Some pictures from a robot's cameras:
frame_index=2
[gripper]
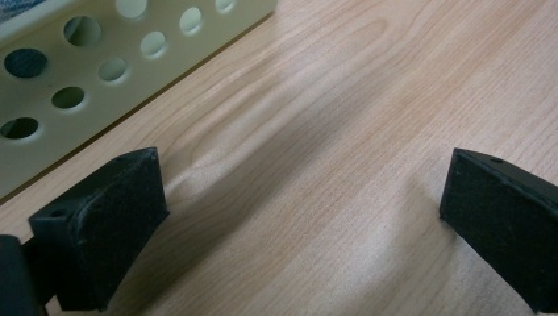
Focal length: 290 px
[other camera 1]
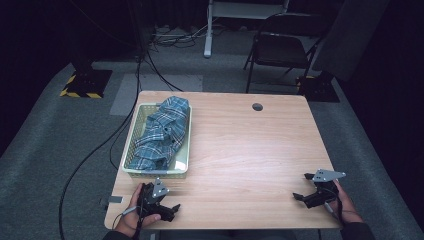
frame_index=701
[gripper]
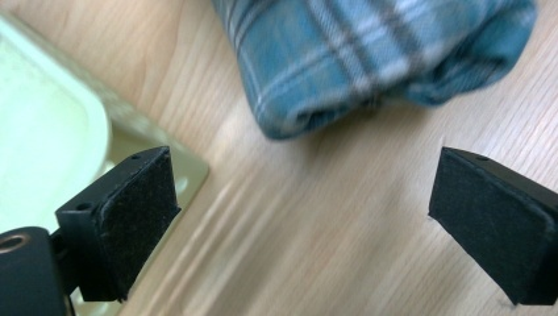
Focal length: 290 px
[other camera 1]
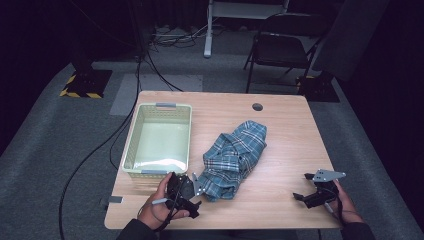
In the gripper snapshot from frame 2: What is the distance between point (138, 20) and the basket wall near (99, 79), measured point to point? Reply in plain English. Close to 0.9 inches.
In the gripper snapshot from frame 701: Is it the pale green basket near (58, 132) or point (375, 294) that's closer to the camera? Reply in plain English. Point (375, 294).
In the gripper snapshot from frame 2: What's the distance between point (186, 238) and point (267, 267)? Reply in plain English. I get 1.1 inches.
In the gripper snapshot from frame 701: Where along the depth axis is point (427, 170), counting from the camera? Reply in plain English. Its depth is about 5.3 inches.
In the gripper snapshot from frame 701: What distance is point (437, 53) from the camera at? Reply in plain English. I'd estimate 3.2 inches.
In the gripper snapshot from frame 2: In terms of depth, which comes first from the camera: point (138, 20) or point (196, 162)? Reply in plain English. It's point (138, 20).
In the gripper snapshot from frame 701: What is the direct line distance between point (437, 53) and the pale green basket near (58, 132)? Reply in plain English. approx 9.5 inches
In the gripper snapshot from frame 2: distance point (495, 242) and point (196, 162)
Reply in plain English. Approximately 3.6 inches.
